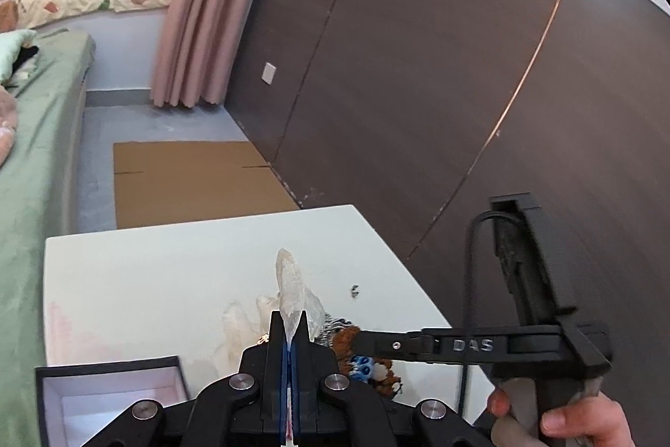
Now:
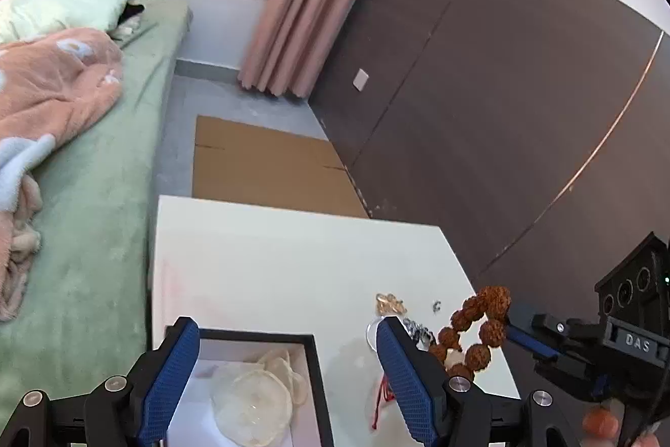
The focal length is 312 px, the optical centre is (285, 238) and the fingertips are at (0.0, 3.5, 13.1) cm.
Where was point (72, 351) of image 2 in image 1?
out of view
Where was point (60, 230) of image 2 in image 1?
out of view
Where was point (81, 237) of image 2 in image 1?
out of view
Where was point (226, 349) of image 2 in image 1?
[104, 382]
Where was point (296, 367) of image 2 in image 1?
[176, 390]
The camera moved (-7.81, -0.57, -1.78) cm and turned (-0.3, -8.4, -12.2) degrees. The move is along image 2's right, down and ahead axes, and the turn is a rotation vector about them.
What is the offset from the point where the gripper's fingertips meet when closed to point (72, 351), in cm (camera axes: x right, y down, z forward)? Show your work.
Match in image 1: out of view, so can't triangulate
Depth by eye ~ 19.0 cm
Right of the camera ~ -16.7 cm
Down from the camera ~ 8.8 cm
Offset = (right, down, depth) - fingertips = (-16.7, 8.8, 19.0) - (0.0, 3.5, 13.1) = (-16.7, 5.3, 5.9) cm
Would the fingertips close on that exact spot? no
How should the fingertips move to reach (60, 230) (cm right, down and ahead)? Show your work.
Match in image 1: out of view, so can't triangulate
Depth by eye ~ 24.9 cm
Right of the camera ~ -22.3 cm
Down from the camera ~ -0.8 cm
Offset = (right, down, depth) - fingertips = (-22.3, -0.8, 24.9) - (0.0, 3.5, 13.1) = (-22.3, -4.3, 11.8) cm
Would the fingertips close on that exact spot? no
